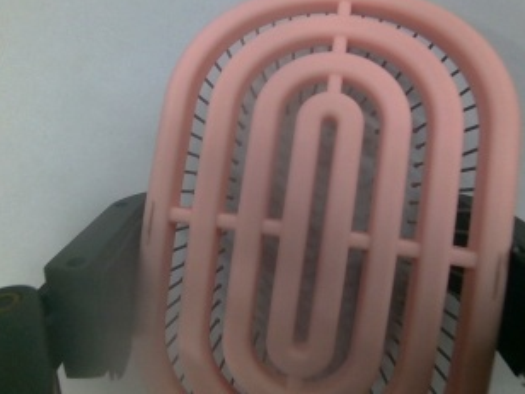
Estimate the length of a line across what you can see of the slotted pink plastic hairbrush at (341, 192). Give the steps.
True size: about 6.6 cm
Edges: (151, 184), (514, 201)
Size in the image = sqrt((514 - 151)^2 + (201 - 184)^2) = 363 px
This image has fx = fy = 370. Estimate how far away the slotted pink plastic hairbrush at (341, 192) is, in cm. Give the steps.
Distance from the camera = focal length * true size / size in the image = 370 * 6.6 / 363 = 6.7 cm
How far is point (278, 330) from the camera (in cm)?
6.9
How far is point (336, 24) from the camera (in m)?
0.071
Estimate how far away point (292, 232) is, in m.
0.068
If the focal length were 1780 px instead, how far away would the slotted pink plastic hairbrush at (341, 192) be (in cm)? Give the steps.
Distance from the camera = focal length * true size / size in the image = 1780 * 6.6 / 363 = 32.4 cm
